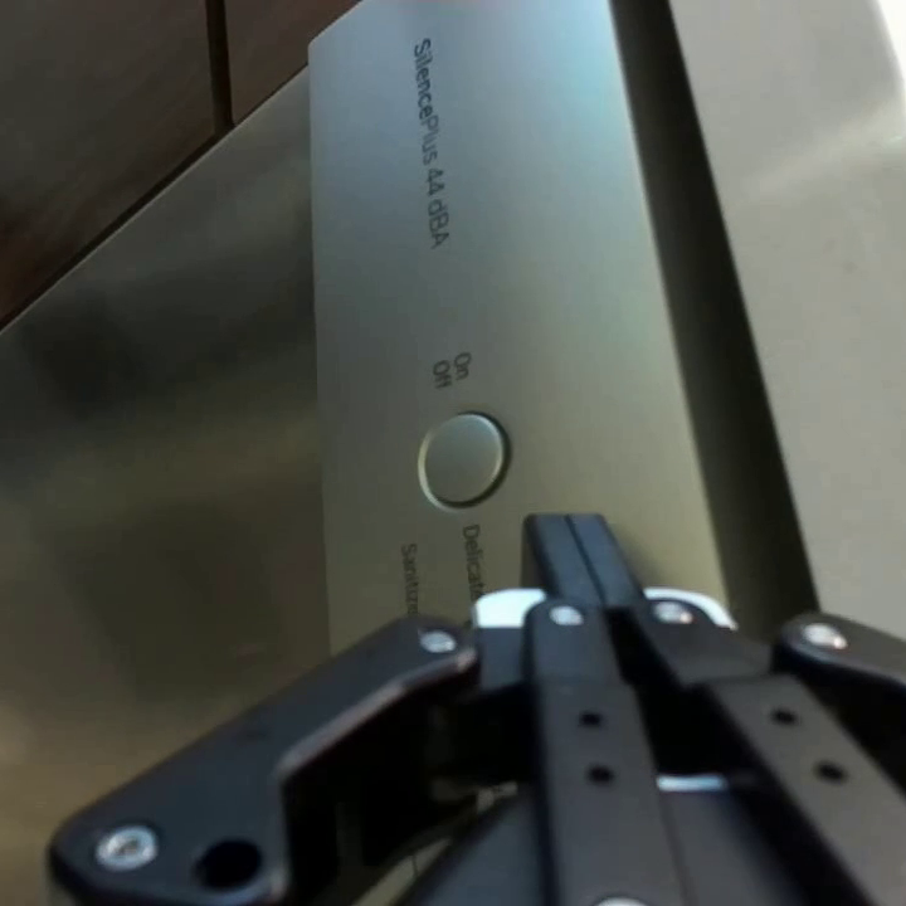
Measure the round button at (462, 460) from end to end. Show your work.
Actual size ≈ 2.1 cm
Endpoints: (459, 414), (467, 509)
Size in the image = √((467 - 459)² + (509 - 414)²) = 95 px
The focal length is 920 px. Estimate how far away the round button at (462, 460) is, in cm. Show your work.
Distance from the camera = focal length · actual size / size in the image = 920 · 2.1 / 95 = 20.3 cm
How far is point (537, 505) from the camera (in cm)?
18.5
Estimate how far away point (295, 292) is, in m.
0.276
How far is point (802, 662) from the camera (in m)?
0.118
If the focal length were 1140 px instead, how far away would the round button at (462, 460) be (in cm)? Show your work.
Distance from the camera = focal length · actual size / size in the image = 1140 · 2.1 / 95 = 25.2 cm
